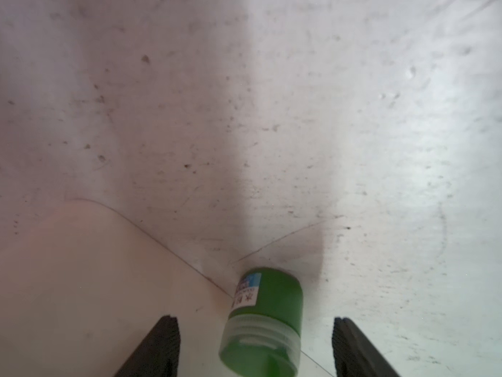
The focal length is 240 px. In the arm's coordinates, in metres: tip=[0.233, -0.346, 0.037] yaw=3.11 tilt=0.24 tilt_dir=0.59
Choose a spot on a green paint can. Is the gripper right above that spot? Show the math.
Green paint can: at (271, 301)
Going straight down, the gripper lands at: (263, 332)
Error right in the picture ≈ 0.002 m
Error up in the picture ≈ 0.005 m
Picture right, in the arm's axes = (cos(yaw), sin(yaw)) = (cos(3.11), sin(3.11)) = (-1.000, 0.032)
Picture up, in the arm's axes = (-sin(yaw), cos(yaw)) = (-0.032, -1.000)
Move = error right × picture right + error up × picture up = 0.002 × (-1.000, 0.032) + 0.005 × (-0.032, -1.000) = (-0.002, -0.005) m
Target = tip + move = (0.233, -0.346) + (-0.002, -0.005) = (0.231, -0.351) m
Distance to move = √((-0.002)² + (-0.005)²) = 0.005 m
Lined up (within 0.02 m)? 0.005 < 0.02, so yes
